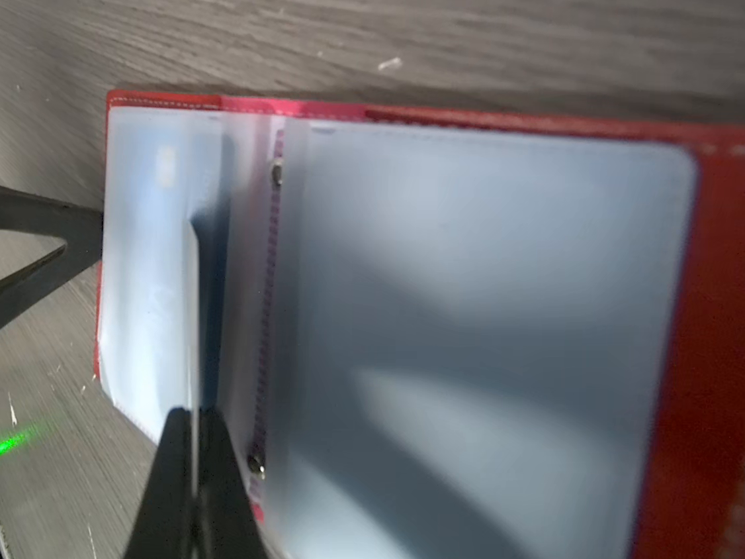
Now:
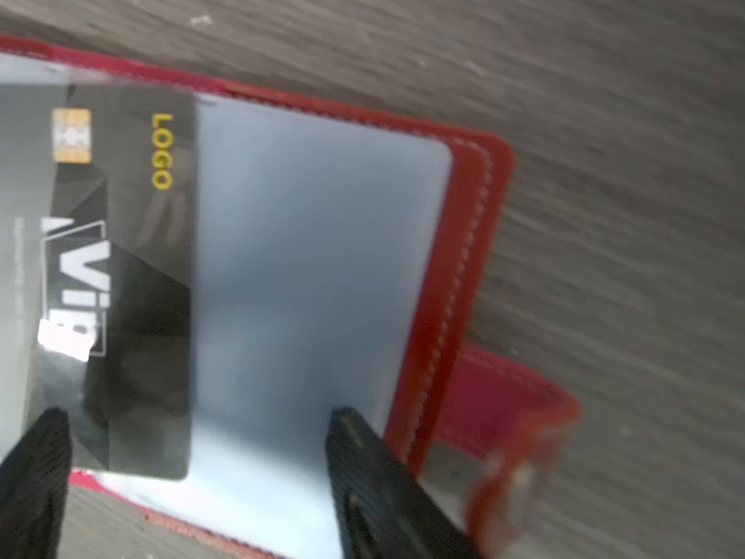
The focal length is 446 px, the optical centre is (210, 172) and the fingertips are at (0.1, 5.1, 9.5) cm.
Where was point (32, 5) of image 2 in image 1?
[230, 70]
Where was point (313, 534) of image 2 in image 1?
out of view
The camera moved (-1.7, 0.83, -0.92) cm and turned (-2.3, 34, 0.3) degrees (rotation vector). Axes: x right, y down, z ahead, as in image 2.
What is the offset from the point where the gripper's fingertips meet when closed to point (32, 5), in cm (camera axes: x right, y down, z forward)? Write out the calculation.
Match in image 1: (230, 70)
Lens distortion: small
Corrected for the turn = (230, 70) rotated by (2.3, -34, -0.3) degrees = (-65, 32)
Disparity in x = -65 - 32 = -97 px
Pixels from centre = -65 - 210 = -275 px
Depth = (focal length × move right - pixels from centre × move ahead) / disparity = (446 × (-1.7) - (-275) × (-0.92)) / (-97) = (-758.2 - 253) / (-97) = -1011.2 / (-97) = 10.4 cm
Right of the camera ≈ -4.2 cm
Down from the camera ≈ -3.6 cm
From the fingertips = (right, down, depth) - fingertips = (-4.2, -3.6, 10.4) - (0.1, 5.1, 9.5) = (-4.3, -8.7, 0.9) cm
Between the fingers? no
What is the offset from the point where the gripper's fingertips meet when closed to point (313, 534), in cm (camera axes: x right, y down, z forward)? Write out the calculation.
Match in image 1: out of view, so can't triangulate
Depth by eye ≈ 10.0 cm
Right of the camera ≈ 2.3 cm
Down from the camera ≈ 7.6 cm
From the fingertips = (right, down, depth) - fingertips = (2.3, 7.6, 10.0) - (0.1, 5.1, 9.5) = (2.2, 2.5, 0.5) cm
Between the fingers? no
